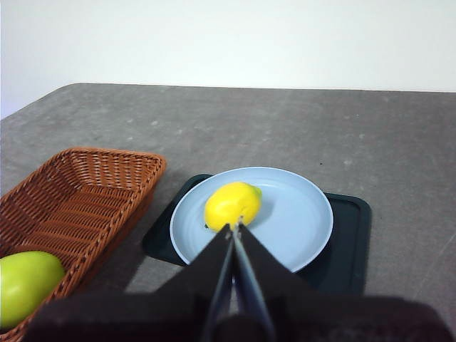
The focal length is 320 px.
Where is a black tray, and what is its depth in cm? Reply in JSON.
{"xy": [336, 271], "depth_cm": 34.8}
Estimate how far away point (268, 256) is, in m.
0.099
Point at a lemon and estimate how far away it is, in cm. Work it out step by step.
Position in the image: (236, 201)
Opposite edges: (204, 209), (261, 201)
Apparent size = sqrt((261 - 204)^2 + (209 - 201)^2) = 58 px
True size: about 6.9 cm
Depth = focal length * true size / apparent size = 320 * 6.9 / 58 = 38.1 cm
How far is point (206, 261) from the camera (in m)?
0.095
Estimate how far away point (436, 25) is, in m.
0.580
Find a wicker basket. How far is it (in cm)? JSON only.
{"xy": [75, 208], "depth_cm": 48.6}
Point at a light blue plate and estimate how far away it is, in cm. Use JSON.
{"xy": [292, 224], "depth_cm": 40.3}
